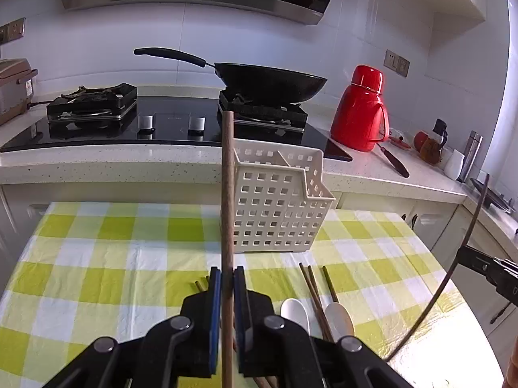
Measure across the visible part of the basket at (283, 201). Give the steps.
Physical span ≈ 16.1 cm
Edge pixels: (284, 251), (285, 144)
Span in the image = √((285 − 284)² + (251 − 144)²) = 107 px
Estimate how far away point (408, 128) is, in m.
1.04
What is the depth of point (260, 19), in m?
0.70
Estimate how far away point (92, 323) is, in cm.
23.7
